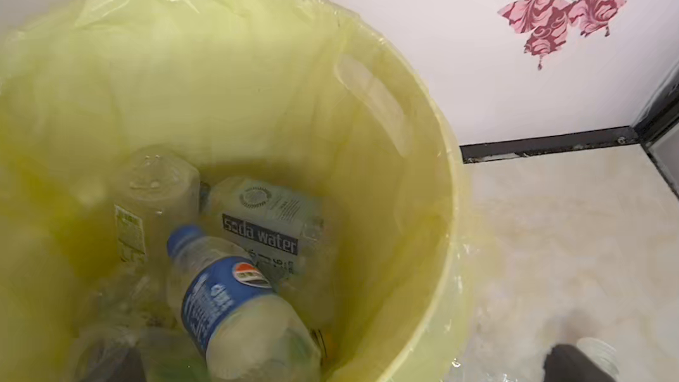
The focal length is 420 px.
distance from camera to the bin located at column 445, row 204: 214 millimetres.
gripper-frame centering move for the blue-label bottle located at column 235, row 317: Left 56 millimetres / down 105 millimetres.
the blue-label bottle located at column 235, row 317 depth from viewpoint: 237 millimetres.
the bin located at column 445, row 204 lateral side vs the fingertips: Right.
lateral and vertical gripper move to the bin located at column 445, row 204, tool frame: Right 55 millimetres / down 39 millimetres.
